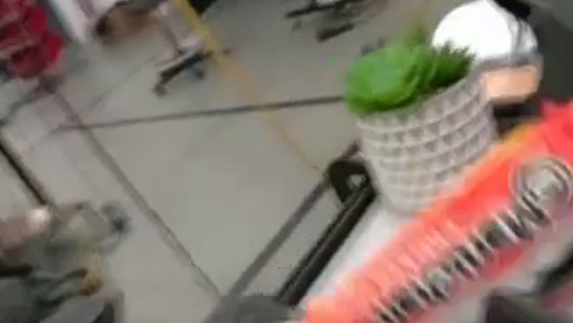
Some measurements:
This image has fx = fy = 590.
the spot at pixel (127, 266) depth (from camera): 2.74 metres
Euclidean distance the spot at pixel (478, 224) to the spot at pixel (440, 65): 0.44 metres
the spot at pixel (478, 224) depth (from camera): 0.15 metres
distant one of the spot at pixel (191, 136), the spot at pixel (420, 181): The spot at pixel (191, 136)
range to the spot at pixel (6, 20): 5.53 metres
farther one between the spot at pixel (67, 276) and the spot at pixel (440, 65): The spot at pixel (67, 276)
